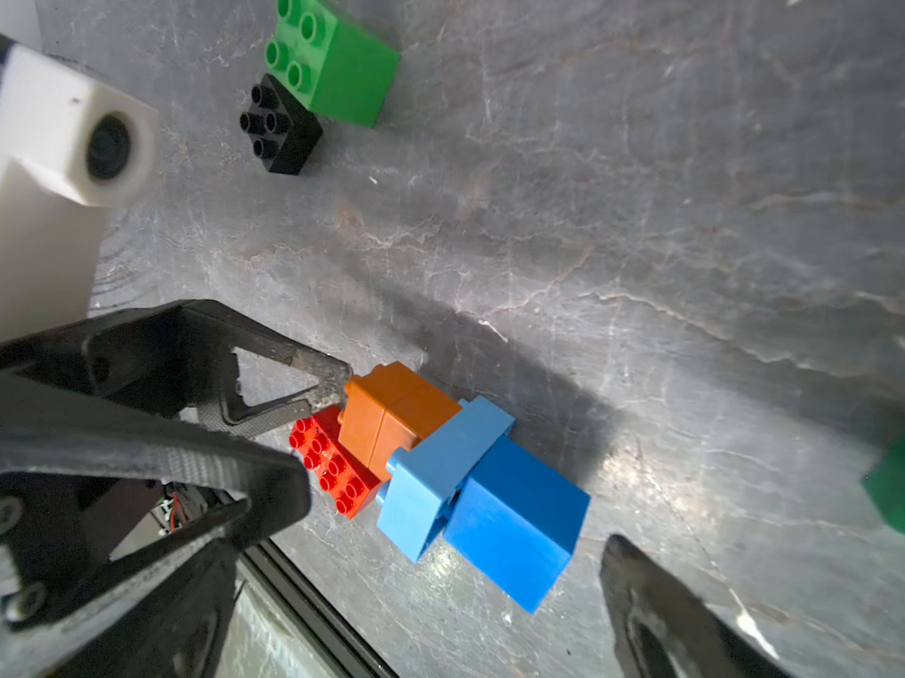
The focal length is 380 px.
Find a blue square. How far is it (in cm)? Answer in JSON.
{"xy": [518, 514], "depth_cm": 12.4}
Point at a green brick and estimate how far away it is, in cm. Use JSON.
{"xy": [334, 64], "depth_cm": 14.7}
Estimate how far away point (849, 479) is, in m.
0.111
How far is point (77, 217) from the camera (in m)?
0.124
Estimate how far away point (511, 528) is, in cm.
12.6
